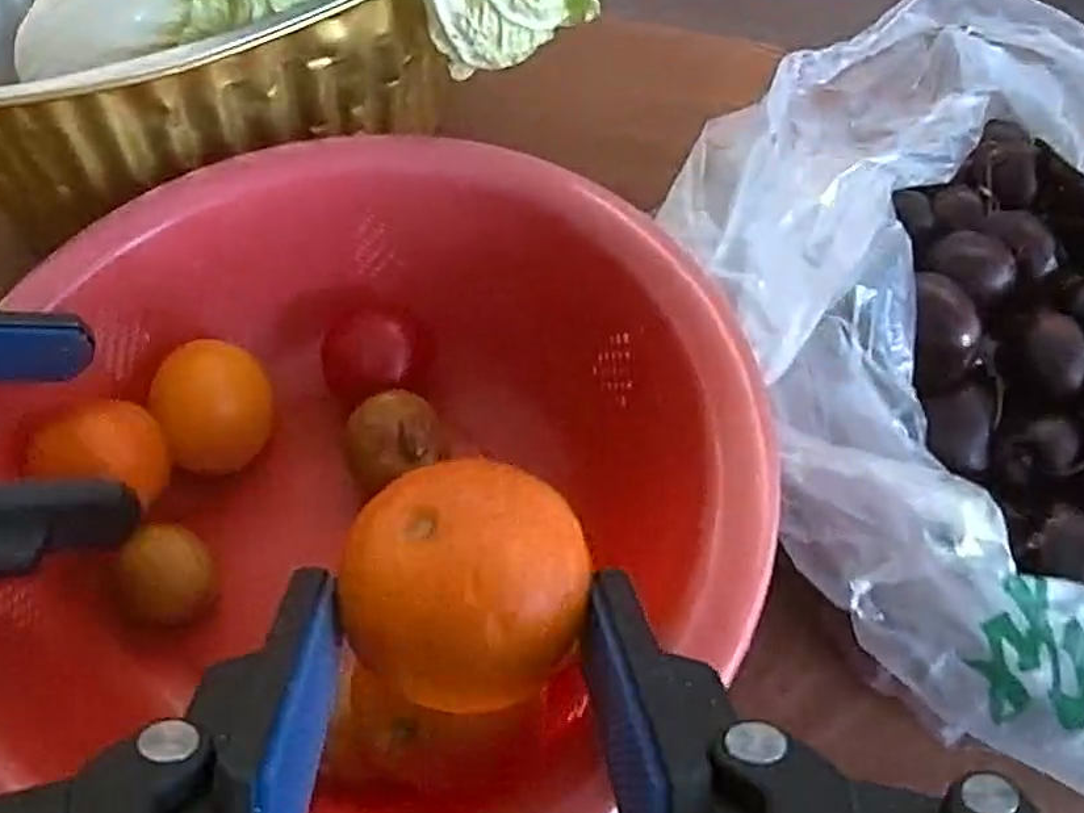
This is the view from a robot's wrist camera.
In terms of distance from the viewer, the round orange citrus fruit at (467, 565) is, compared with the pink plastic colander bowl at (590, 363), closer.
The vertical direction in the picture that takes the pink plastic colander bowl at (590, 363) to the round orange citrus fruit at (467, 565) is down.
